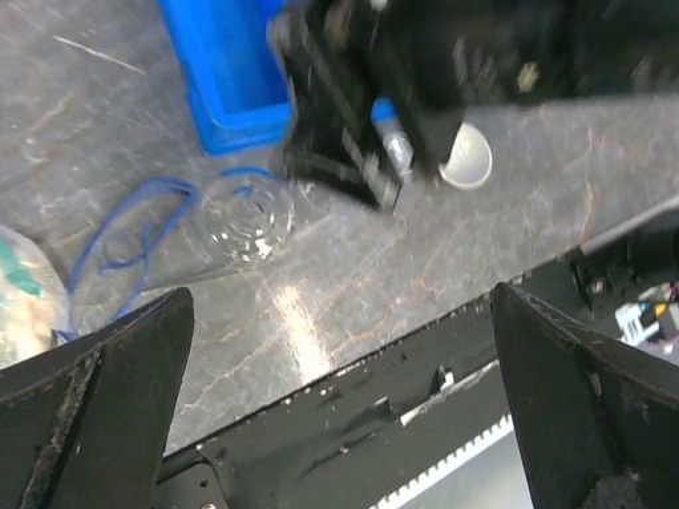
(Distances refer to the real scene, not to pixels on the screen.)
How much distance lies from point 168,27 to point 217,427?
0.328 metres

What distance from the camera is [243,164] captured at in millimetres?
444

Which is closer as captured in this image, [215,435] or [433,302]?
[215,435]

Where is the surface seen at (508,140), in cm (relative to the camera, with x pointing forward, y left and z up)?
(55.3, -18.1, 12.3)

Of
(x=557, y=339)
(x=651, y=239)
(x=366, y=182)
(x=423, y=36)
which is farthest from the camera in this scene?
(x=651, y=239)

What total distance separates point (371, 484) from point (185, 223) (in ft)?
0.880

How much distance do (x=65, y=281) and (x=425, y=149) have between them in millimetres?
301

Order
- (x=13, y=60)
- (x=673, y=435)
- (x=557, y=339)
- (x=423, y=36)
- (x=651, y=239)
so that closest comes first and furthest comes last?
(x=673, y=435) < (x=557, y=339) < (x=423, y=36) < (x=13, y=60) < (x=651, y=239)

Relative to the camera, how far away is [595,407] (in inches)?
3.46

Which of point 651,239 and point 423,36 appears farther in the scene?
point 651,239

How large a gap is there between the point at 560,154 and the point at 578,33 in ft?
1.507

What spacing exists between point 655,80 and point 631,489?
0.427 feet

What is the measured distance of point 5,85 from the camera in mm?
386

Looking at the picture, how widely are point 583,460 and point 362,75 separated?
5.75 inches

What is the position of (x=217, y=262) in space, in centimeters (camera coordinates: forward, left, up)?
(42.6, 10.0, -0.6)

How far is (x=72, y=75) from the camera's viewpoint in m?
0.404

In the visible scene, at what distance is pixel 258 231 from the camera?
1.449 ft

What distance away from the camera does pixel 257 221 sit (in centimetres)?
44.3

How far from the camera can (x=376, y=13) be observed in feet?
0.557

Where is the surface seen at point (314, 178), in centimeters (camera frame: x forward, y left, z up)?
(26.0, 1.3, 3.8)

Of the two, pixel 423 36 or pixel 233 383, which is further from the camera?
pixel 233 383

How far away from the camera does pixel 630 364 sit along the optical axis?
0.290ft

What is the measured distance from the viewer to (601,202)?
59.1cm
